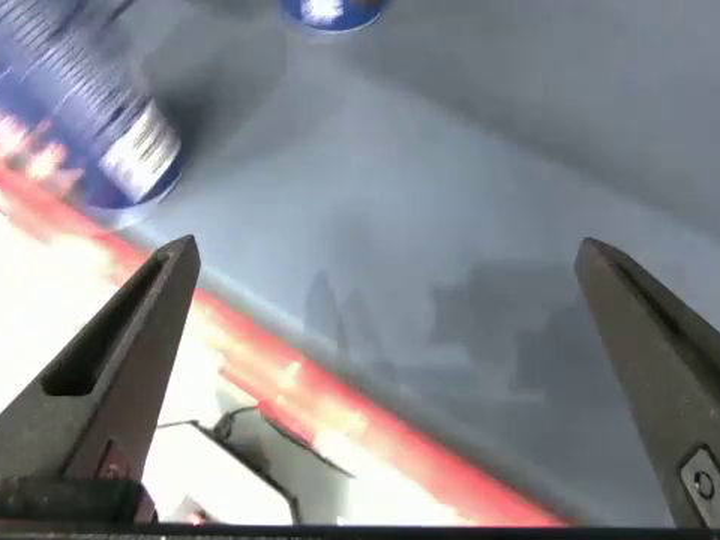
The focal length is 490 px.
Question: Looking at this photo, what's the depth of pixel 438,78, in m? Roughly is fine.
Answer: 0.27m

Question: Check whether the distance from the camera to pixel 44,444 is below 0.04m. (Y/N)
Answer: N

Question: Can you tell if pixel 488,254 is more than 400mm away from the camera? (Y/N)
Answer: N

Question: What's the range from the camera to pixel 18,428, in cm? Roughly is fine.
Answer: 7cm

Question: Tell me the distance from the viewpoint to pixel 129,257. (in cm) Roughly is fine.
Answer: 23cm

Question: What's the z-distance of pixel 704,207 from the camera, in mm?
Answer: 236mm

